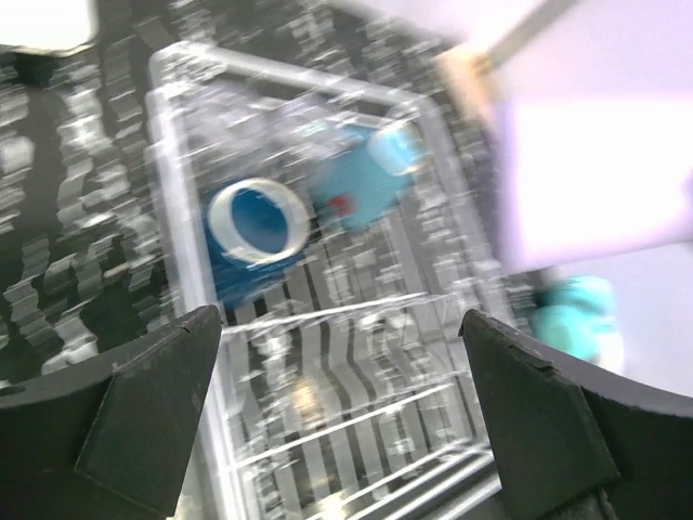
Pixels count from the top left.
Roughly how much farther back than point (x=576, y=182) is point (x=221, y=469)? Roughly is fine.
17 centimetres
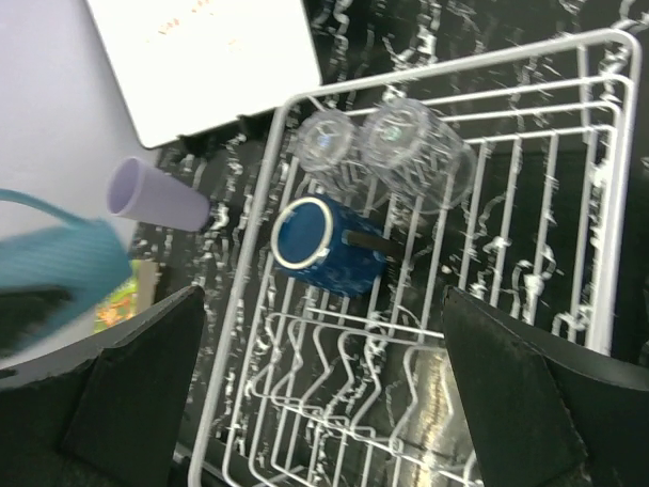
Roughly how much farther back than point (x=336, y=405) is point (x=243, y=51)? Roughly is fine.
13 centimetres
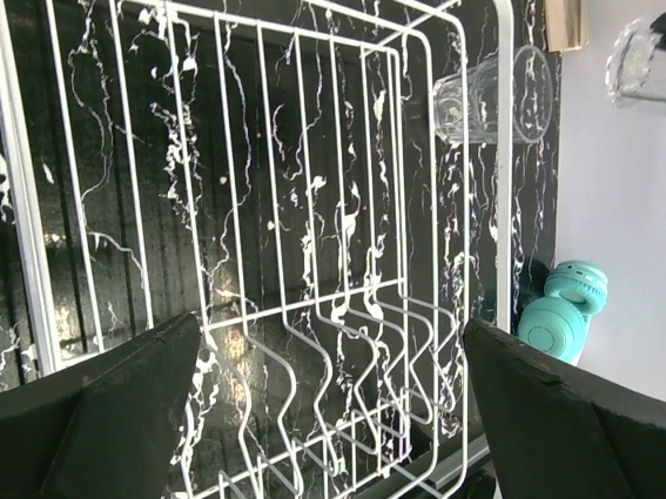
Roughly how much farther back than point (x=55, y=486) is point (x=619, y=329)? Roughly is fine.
62 centimetres
